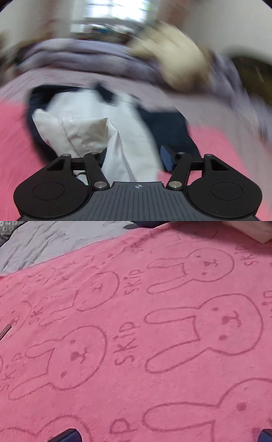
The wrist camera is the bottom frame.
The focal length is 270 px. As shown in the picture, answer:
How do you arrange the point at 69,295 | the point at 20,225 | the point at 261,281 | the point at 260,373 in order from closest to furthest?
the point at 260,373
the point at 261,281
the point at 69,295
the point at 20,225

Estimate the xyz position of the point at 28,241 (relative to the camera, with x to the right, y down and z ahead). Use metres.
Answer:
(-0.290, -0.243, 0.670)

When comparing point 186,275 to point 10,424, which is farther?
point 186,275

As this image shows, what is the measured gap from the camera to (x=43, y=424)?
19.6 centimetres

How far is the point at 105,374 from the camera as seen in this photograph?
216 mm

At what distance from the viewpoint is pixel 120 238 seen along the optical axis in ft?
1.404

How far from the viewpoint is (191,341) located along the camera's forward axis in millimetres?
212

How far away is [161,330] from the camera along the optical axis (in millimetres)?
233

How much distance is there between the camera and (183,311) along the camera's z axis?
24.3 cm

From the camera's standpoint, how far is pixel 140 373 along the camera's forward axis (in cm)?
20.5

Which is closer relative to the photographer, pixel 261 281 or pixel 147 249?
pixel 261 281

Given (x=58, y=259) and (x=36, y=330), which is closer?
(x=36, y=330)

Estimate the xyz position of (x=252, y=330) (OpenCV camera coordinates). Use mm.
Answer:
(90, -2, 200)

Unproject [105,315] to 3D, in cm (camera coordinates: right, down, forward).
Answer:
(-3.1, -1.7, 27.9)

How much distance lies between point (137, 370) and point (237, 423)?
0.087 m

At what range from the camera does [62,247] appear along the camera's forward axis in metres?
0.527

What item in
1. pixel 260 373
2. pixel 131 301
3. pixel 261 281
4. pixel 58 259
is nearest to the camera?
pixel 260 373

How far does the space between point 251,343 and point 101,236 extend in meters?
0.385

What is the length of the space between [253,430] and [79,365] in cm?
15.1

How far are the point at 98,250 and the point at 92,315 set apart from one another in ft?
0.603

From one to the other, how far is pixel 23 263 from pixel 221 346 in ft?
1.595

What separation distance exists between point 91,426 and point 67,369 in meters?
0.068

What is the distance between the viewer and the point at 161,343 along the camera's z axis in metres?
0.221
